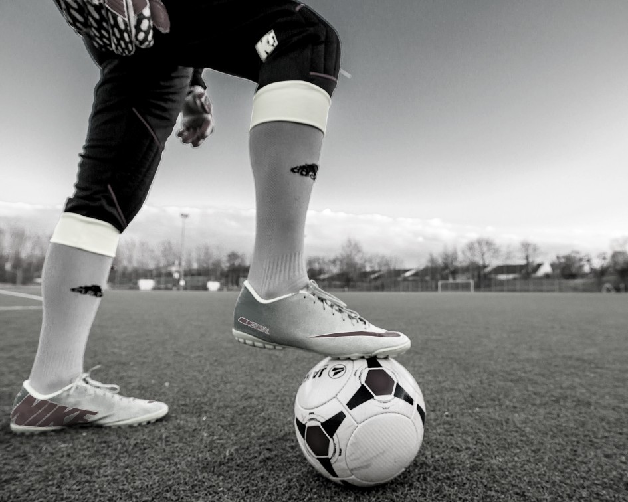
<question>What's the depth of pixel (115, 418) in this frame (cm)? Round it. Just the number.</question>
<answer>106</answer>
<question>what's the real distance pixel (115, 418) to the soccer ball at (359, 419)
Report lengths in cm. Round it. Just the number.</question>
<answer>53</answer>
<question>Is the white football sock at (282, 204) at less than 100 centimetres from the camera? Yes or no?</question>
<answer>Yes</answer>
